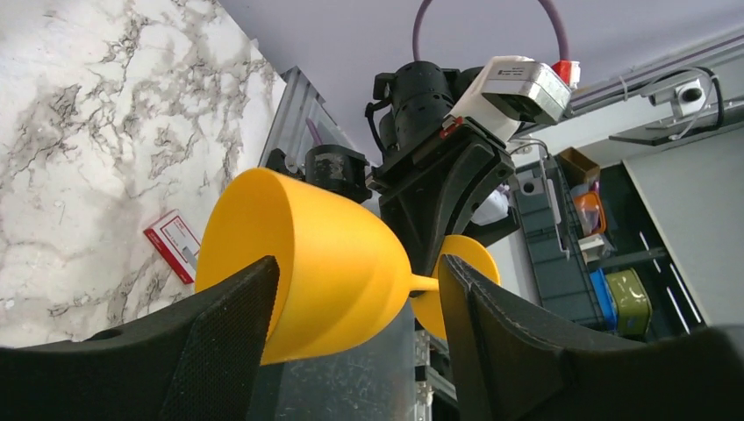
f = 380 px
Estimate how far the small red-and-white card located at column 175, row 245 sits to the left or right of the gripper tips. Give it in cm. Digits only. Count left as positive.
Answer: 18.9
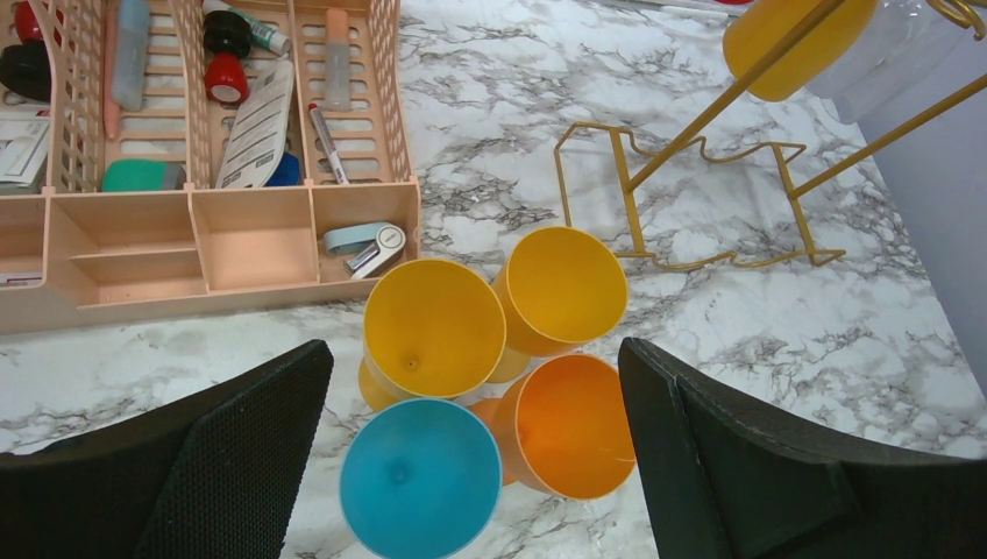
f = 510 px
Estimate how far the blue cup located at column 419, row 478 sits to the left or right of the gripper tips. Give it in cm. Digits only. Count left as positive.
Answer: 4.7
